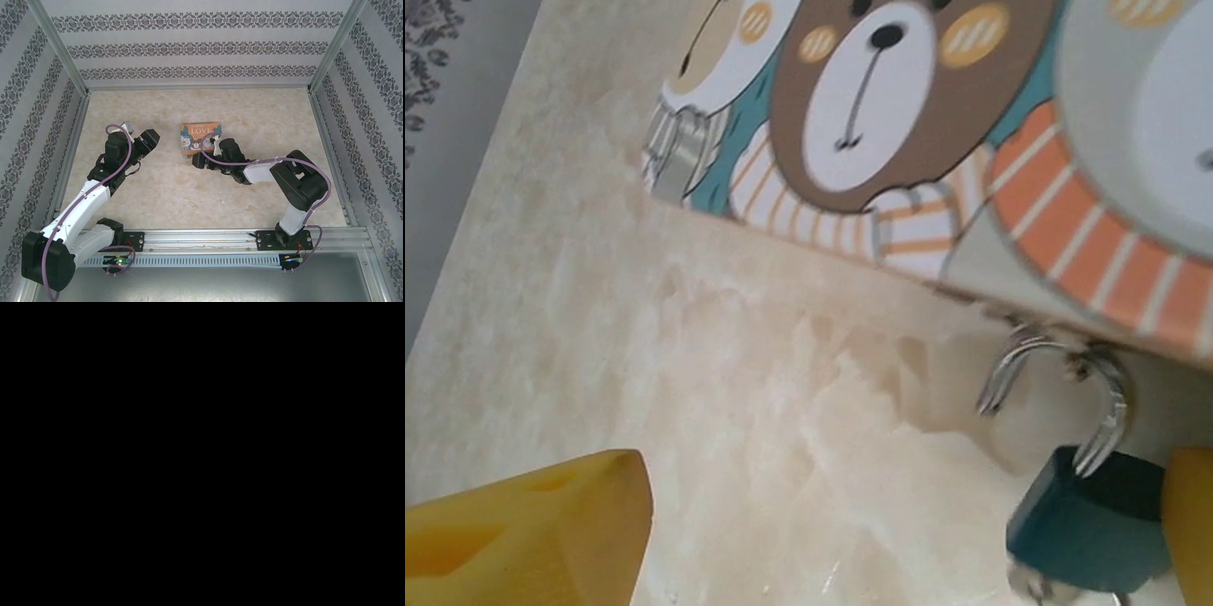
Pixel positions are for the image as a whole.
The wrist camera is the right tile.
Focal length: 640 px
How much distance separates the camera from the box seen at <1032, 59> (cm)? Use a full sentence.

The camera sees the box seen at <1032, 59> at a depth of 6.6 centimetres.

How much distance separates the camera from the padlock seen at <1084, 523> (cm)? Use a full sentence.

The camera sees the padlock seen at <1084, 523> at a depth of 9.7 centimetres.

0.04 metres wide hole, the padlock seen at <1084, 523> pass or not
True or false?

True

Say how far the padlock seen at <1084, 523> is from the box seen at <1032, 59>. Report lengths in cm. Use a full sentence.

Measured point to point, the padlock seen at <1084, 523> and the box seen at <1032, 59> are 7.1 centimetres apart.

